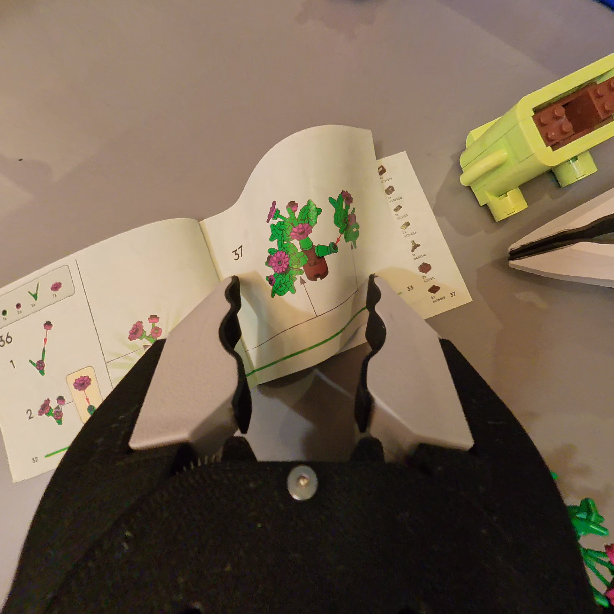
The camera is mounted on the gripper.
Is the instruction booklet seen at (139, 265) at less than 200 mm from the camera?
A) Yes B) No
A) Yes
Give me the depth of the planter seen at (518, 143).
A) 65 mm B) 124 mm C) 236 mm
B) 124 mm
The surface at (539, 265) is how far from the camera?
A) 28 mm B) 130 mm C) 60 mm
B) 130 mm
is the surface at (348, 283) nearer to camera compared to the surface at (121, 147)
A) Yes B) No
A) Yes
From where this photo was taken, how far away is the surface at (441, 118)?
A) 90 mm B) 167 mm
B) 167 mm
